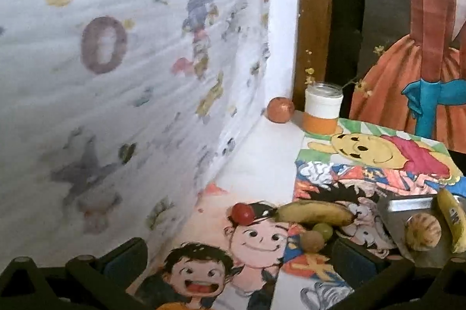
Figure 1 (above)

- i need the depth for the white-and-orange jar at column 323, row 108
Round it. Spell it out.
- Sixty centimetres
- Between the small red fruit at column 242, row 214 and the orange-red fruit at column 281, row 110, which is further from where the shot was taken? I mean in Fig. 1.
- The orange-red fruit
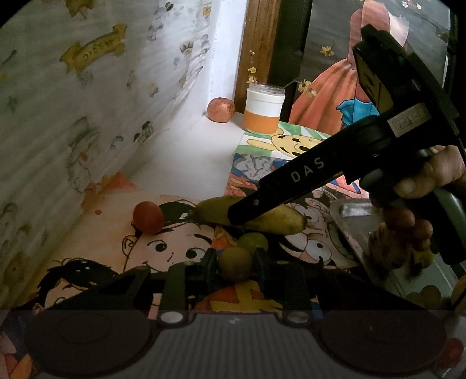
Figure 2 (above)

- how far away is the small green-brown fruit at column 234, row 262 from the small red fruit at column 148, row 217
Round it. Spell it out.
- Nine centimetres
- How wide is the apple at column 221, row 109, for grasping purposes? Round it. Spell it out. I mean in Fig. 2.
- Seven centimetres
